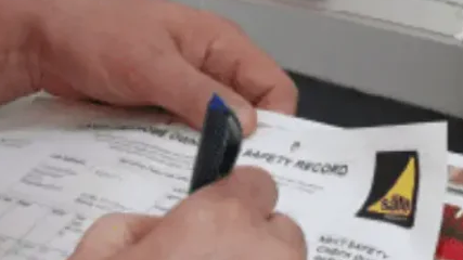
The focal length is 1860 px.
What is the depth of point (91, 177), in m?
0.870
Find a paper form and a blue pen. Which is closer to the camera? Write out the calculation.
Paper form: at (90, 170), depth ≈ 87.5 cm
Blue pen: at (217, 145), depth ≈ 76.0 cm
Depths: 76.0 < 87.5
Closer: blue pen
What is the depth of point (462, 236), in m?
0.812
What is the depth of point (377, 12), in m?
1.066
